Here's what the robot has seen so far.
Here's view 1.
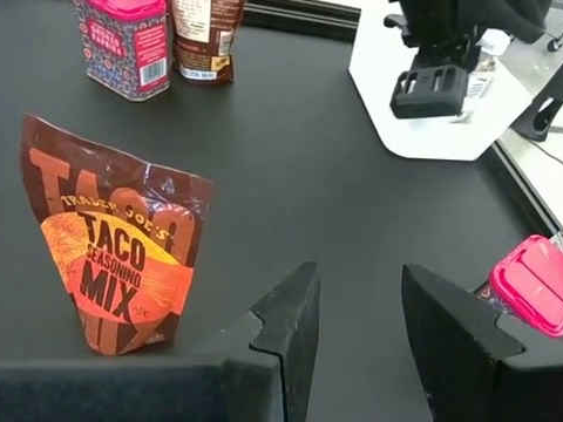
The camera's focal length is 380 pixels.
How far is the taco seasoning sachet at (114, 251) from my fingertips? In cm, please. 12.6
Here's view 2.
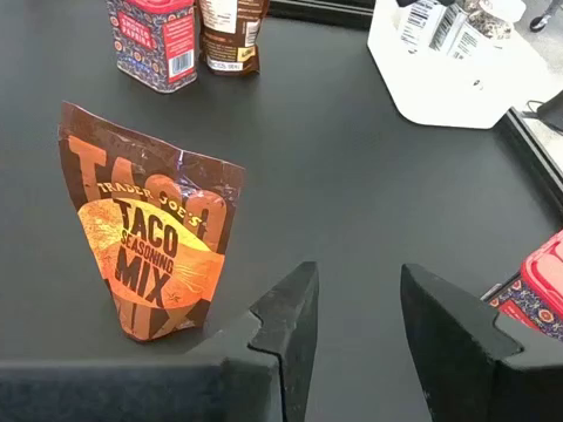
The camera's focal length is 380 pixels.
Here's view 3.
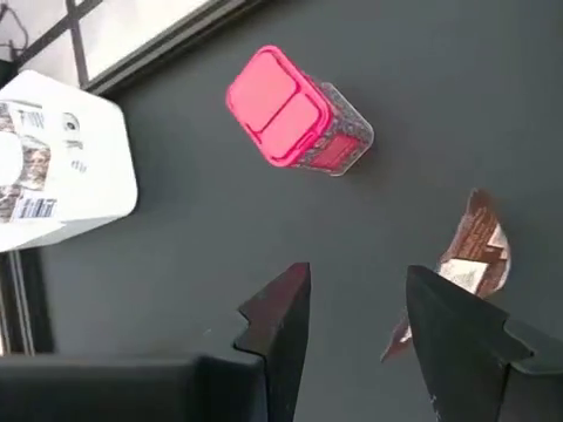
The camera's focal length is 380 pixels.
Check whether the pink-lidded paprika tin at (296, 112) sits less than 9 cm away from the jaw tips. No
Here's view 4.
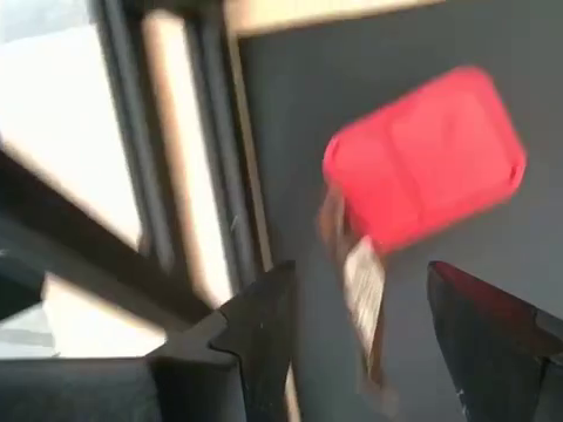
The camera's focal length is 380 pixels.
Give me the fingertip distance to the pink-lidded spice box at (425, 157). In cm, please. 5.5
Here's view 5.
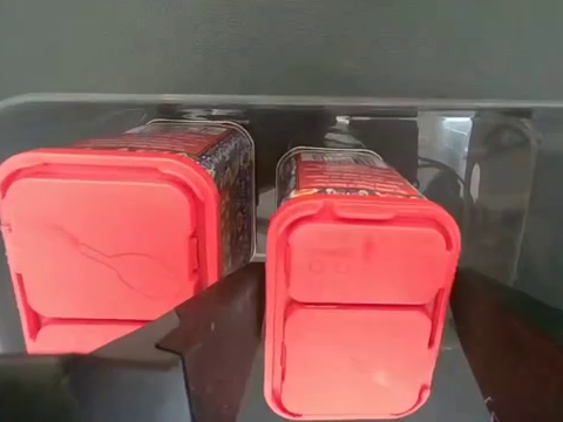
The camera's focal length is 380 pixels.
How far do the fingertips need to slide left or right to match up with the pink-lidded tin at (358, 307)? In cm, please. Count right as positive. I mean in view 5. -0.3
